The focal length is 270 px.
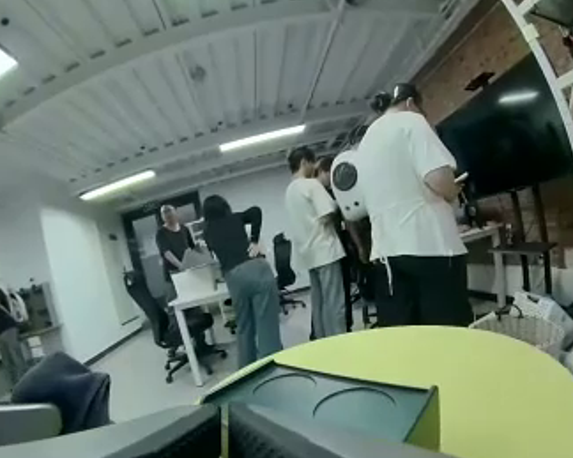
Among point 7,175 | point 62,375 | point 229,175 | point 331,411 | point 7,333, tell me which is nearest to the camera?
point 62,375

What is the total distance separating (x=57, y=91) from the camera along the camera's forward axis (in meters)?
1.782

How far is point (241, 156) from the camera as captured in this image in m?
4.928

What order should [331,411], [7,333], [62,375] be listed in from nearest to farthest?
1. [62,375]
2. [331,411]
3. [7,333]

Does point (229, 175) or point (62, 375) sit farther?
point (229, 175)

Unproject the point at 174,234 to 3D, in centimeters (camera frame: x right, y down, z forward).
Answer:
(-118.0, 3.6, 268.3)

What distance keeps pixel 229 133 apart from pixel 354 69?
2.028 metres

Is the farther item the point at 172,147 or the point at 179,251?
the point at 172,147

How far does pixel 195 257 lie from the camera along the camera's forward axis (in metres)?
2.584

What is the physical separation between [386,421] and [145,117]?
149.46 inches

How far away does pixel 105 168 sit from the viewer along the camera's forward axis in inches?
150.65

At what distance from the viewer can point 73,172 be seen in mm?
3449

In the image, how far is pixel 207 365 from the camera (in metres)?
2.381

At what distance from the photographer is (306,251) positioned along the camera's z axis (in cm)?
206.3

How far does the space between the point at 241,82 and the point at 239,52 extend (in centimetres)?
52.7

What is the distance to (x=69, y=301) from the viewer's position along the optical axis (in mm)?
3062

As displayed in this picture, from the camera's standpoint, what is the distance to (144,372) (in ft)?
8.544

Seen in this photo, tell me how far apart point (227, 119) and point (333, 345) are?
3.916 metres

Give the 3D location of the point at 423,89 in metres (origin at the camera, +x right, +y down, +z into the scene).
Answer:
(1.708, -1.709, 3.131)

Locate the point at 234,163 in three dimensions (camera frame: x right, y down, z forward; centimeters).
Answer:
(-100.9, -133.2, 532.6)

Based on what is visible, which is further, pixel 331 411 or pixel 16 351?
pixel 16 351

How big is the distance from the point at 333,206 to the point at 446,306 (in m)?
1.115

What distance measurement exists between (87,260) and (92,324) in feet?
3.679
